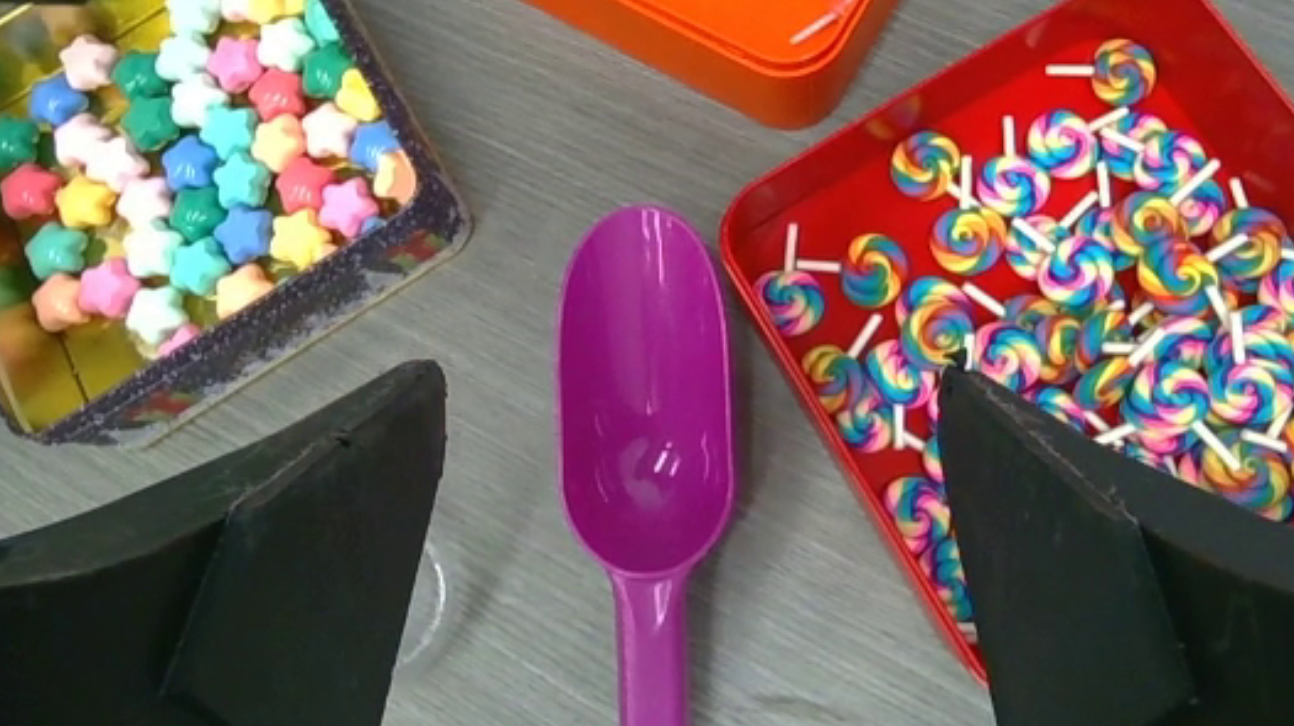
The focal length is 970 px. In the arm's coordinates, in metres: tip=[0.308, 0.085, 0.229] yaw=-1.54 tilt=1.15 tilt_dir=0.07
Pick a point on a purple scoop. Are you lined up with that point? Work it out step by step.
Purple scoop: at (645, 399)
Spot straight below the gripper: (751, 480)
Gap right in the image ≈ -0.035 m
Gap up in the image ≈ 0.026 m
Image right, in the arm's axes = (cos(yaw), sin(yaw)) = (cos(-1.54), sin(-1.54)) = (0.031, -1.000)
Image up, in the arm's axes = (-sin(yaw), cos(yaw)) = (1.000, 0.031)
Move = gap right × image right + gap up × image up = -0.035 × (0.031, -1.000) + 0.026 × (1.000, 0.031) = (0.025, 0.036) m
New position = tip + move = (0.308, 0.085) + (0.025, 0.036) = (0.333, 0.121) m
Distance to move = √(0.025² + 0.036²) = 0.044 m
Lined up (within 0.02 m)? 0.044 ≥ 0.02, so no
